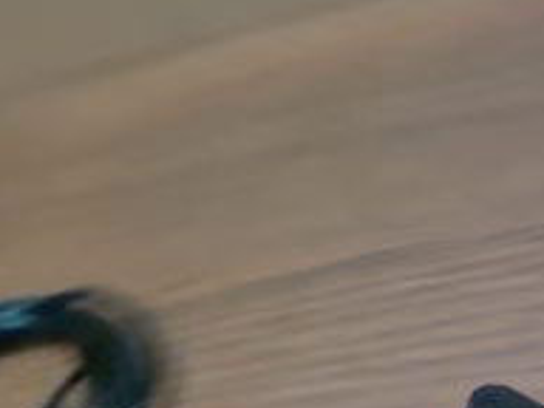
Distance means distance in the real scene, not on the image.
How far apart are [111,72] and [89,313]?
0.945ft

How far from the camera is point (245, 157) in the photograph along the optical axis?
1.684ft

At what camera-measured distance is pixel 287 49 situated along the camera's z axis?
605mm

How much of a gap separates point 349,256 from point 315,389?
2.95 inches

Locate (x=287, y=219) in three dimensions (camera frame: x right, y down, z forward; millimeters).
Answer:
(5, 7, 457)

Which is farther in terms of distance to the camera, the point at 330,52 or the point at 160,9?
the point at 160,9

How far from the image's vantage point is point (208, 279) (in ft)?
1.431

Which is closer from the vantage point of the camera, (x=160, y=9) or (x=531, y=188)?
(x=531, y=188)

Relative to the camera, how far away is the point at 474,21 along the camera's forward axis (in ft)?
1.829

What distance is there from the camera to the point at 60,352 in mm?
419

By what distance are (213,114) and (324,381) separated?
9.19 inches

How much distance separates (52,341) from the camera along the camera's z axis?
426 mm

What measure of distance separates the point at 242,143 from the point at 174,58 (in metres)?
0.148

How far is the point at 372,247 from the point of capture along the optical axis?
422mm

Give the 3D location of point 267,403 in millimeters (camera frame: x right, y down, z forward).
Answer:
(-4, 74, 366)

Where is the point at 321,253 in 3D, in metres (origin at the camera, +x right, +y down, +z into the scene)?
(0.019, 0.021, 0.428)

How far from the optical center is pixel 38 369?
414 mm

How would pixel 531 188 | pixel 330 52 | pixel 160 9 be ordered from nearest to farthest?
pixel 531 188 → pixel 330 52 → pixel 160 9

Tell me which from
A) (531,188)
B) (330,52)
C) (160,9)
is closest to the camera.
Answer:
(531,188)

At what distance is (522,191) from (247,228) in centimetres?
11.9

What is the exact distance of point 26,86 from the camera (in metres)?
0.685

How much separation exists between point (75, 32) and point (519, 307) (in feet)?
1.291
